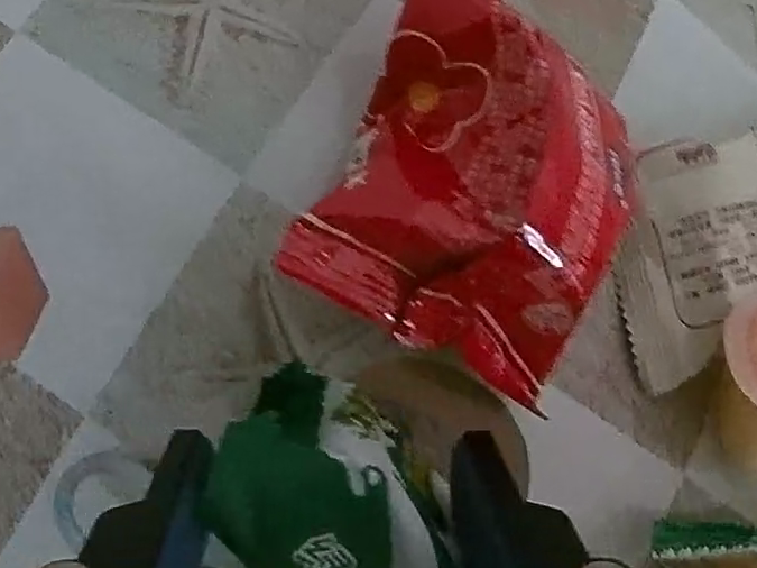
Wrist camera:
> What's the minimum gripper opening that fits around the red packet near [481, 208]? Answer in cm. Leave out the unit.
5.7
> What distance is there between the red packet near [481, 208] and the green packet near [319, 496]? Answer in cm. Leave out the unit.
5.5
> How far is the green packet near [319, 496] from where the picture was taken? Answer in cm. Leave out the unit.
9.9
> What distance is the red packet near [481, 208] from the camera at? Answer in cm. Leave out the unit.
11.5
